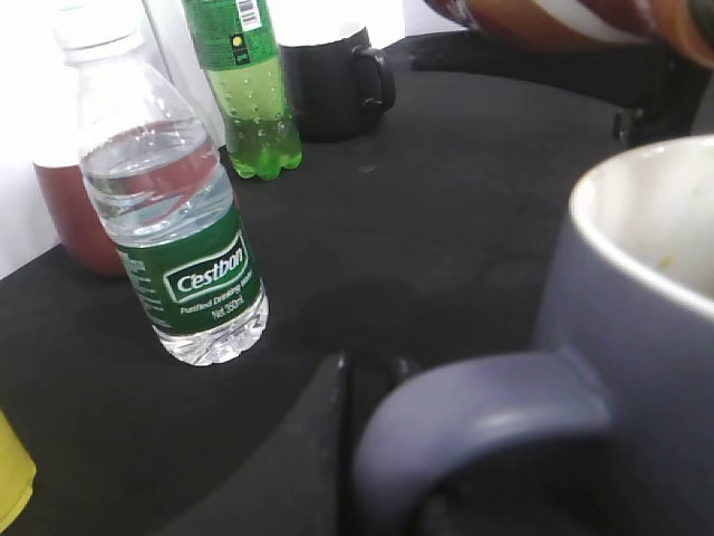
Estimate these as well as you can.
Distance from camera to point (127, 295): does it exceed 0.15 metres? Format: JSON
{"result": true}
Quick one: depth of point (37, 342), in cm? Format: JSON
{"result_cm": 29}
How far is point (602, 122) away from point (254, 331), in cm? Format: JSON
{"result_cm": 32}
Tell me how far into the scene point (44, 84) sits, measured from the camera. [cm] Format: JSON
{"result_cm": 36}
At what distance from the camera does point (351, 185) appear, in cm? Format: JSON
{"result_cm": 40}
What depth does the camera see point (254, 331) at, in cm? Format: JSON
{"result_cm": 26}
